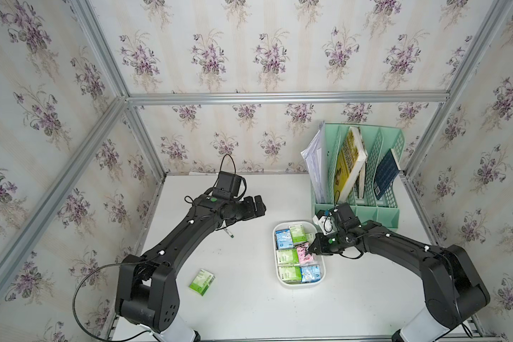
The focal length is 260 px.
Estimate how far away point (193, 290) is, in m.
0.86
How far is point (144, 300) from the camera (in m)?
0.46
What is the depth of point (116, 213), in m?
0.94
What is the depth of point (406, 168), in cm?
125.7
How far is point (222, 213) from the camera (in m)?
0.62
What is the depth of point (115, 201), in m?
0.94
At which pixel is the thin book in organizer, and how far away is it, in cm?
(362, 175), 102.8 cm
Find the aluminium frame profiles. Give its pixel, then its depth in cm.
(103, 130), 81.0 cm
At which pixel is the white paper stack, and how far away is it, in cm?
(314, 154), 89.3 cm
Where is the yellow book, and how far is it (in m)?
(355, 153), 0.930 m
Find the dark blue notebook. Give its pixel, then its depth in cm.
(389, 168), 105.4 cm
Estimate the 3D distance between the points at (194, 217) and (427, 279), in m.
0.48
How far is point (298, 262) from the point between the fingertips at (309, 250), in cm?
5.5
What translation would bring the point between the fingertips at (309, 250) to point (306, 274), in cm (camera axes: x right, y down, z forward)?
-1.0, 8.1, -1.6
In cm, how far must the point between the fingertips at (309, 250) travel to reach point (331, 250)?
11.4
